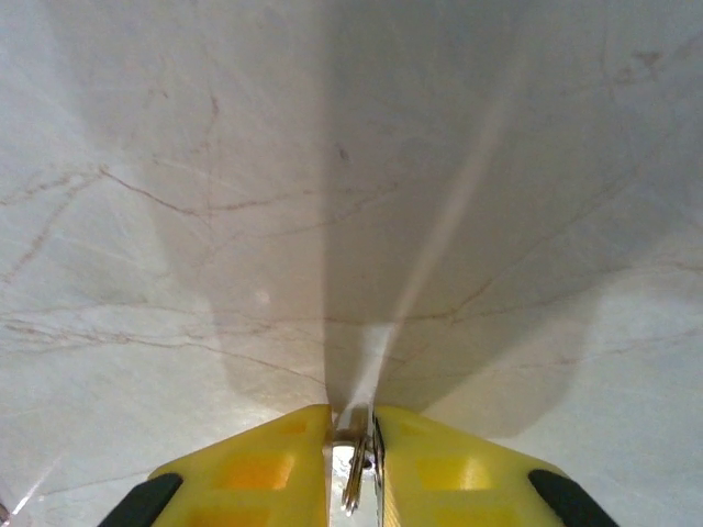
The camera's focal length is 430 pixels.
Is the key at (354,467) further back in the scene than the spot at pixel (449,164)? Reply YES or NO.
YES

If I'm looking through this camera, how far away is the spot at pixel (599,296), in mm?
68 millimetres

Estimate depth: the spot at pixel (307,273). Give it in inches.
2.9 inches

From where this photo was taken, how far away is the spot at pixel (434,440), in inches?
2.9 inches

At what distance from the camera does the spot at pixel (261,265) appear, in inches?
2.9 inches

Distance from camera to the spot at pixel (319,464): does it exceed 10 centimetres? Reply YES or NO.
NO

